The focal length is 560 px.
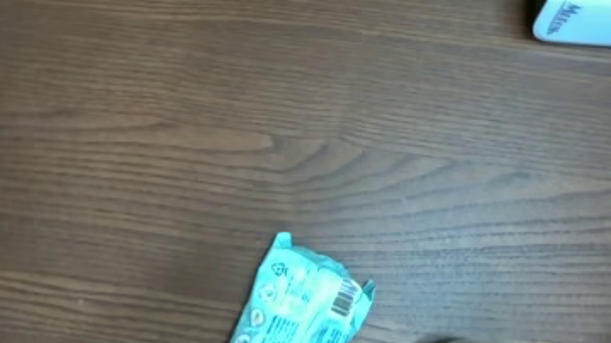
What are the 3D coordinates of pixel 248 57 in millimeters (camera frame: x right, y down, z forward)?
(-43, -85, 425)

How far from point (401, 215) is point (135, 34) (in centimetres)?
24.2

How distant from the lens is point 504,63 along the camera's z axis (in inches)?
16.56

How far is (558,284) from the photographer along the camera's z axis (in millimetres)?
382

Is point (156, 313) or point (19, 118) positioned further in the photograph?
point (19, 118)

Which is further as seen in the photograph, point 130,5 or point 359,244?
point 130,5

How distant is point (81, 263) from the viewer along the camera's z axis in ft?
1.277

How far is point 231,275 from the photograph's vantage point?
38.6 cm

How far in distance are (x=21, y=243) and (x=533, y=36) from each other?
0.407 meters

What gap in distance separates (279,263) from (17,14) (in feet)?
0.921

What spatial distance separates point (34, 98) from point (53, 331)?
173 millimetres

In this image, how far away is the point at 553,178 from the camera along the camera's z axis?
0.399 meters

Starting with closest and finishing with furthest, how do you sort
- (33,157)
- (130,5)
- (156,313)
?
1. (156,313)
2. (33,157)
3. (130,5)

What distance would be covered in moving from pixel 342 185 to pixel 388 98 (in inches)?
2.93

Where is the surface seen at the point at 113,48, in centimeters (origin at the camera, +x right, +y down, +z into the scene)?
(-14.5, -9.2, 42.7)

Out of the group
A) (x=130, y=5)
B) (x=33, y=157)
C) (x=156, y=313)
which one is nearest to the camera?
(x=156, y=313)

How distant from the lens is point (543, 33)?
0.411 metres

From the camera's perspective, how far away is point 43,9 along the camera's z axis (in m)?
0.436

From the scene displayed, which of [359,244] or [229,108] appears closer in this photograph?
[359,244]

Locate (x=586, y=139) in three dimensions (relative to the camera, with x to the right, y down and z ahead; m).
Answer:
(0.206, -0.023, 0.406)

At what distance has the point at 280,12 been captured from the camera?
1.420 ft

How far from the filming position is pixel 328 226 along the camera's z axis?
0.393m

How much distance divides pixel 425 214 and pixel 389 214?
2.6 centimetres
